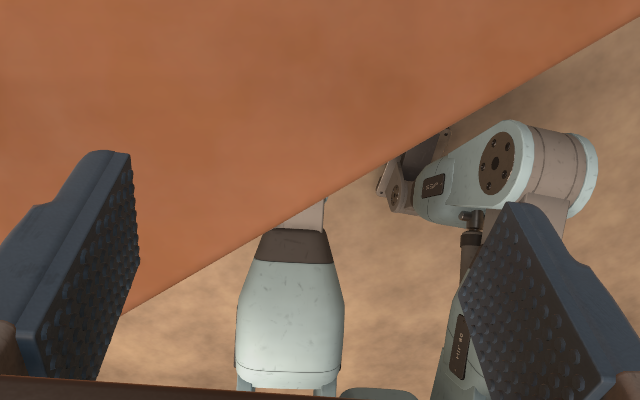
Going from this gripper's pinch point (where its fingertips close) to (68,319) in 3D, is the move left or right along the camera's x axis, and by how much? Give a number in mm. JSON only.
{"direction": "left", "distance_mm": 44}

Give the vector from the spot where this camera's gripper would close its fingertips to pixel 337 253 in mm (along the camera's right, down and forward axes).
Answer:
(53, 149, 1279)

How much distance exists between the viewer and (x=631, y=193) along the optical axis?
130.3cm

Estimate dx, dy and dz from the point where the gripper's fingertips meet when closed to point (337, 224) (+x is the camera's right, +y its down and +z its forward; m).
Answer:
(0.050, 0.060, 1.210)

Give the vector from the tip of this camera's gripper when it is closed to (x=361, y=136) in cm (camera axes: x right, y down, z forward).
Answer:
(2.1, -3.9, 9.4)

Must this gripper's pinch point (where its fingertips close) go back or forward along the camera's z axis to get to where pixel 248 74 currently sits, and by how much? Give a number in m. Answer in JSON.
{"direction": "forward", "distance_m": 0.074}

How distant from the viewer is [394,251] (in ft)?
4.632

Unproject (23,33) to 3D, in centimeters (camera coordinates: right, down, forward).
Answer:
(-11.9, -6.7, 19.2)

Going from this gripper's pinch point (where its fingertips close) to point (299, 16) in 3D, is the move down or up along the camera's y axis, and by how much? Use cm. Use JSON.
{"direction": "up", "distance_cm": 8.2}

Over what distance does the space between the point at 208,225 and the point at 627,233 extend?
4.881 feet

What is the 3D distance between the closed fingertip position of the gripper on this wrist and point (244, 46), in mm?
103

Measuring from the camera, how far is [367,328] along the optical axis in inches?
64.25

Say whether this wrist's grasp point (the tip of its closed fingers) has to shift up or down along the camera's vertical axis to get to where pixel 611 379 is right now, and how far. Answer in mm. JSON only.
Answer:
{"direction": "down", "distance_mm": 23}

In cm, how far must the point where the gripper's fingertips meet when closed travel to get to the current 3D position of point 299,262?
47.1

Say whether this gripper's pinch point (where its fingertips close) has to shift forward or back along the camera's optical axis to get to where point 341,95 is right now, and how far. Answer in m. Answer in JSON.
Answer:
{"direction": "forward", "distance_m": 0.081}

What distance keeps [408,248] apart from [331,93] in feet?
4.055

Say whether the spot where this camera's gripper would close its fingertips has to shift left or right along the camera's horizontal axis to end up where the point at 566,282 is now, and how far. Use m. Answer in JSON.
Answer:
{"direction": "right", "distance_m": 0.054}

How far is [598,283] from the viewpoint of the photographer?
104mm

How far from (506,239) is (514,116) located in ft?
3.696

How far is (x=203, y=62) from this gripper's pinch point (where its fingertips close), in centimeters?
10.8
